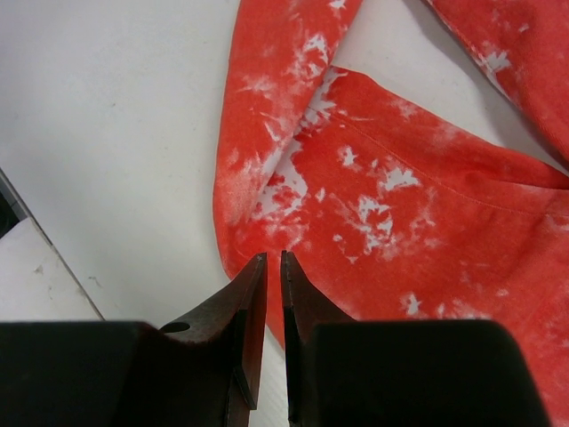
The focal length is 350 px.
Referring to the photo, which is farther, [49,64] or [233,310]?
[49,64]

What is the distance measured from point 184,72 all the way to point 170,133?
5.9cm

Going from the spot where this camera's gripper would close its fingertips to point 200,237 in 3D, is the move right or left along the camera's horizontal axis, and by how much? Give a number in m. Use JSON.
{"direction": "left", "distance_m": 0.061}

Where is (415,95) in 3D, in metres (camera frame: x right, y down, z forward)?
(0.098, -0.092, 0.266)

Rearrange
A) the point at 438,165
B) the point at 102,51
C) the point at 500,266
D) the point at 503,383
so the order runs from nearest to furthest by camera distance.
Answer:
the point at 503,383, the point at 500,266, the point at 438,165, the point at 102,51

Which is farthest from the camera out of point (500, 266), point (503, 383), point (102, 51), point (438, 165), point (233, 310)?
point (102, 51)

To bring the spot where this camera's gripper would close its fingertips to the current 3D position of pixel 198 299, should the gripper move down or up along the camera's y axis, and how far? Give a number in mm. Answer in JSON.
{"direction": "down", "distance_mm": 43}

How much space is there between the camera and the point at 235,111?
223 millimetres

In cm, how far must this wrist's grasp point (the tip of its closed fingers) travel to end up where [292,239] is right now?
9.7

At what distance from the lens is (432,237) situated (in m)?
0.23

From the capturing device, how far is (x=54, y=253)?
29.1 centimetres

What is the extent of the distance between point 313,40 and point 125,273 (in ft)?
0.73

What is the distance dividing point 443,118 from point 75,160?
0.30 meters

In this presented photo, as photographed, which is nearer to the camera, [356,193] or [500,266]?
[500,266]

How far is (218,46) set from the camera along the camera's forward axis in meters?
0.31

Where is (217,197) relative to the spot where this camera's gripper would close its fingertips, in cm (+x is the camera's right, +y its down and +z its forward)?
(-3.7, -3.1, 6.4)

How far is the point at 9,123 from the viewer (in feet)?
1.08

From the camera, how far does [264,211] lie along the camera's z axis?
24.8 centimetres

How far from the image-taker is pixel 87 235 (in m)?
0.29

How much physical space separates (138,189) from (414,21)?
263 mm

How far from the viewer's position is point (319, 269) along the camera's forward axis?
24.3cm

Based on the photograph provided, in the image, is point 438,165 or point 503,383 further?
point 438,165

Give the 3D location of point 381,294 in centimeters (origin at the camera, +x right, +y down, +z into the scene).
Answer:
(6.3, 5.2, 23.2)

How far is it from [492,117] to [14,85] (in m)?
0.43

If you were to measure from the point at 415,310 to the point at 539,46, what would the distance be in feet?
0.61

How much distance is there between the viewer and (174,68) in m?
0.31

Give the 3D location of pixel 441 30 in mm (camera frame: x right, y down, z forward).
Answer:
(122, -146, 274)
